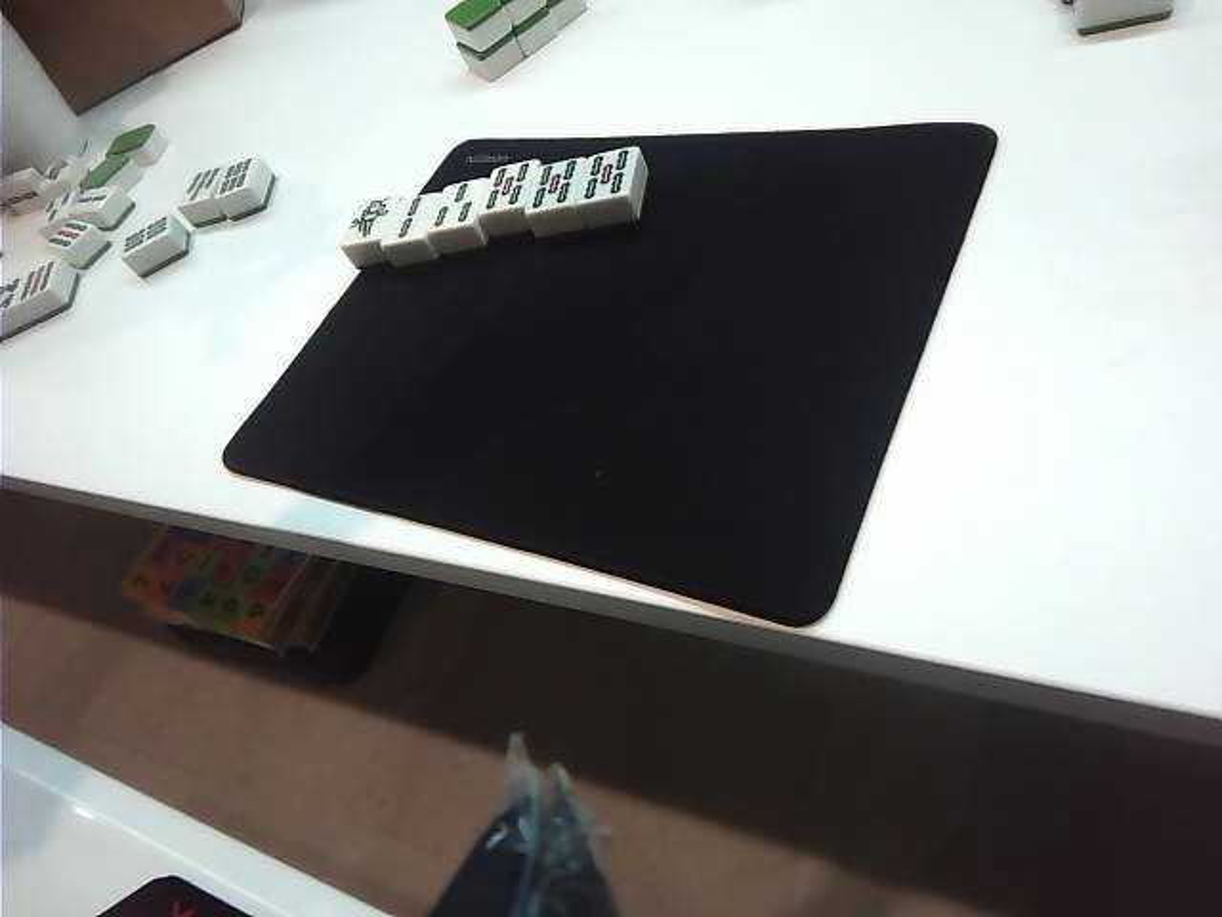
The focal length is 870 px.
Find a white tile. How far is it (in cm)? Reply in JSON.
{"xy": [613, 182], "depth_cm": 47.9}
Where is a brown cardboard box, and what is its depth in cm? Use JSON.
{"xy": [96, 46], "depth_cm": 93.2}
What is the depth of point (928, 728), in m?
1.049
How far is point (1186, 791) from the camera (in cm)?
92.1
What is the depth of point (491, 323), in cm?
48.2
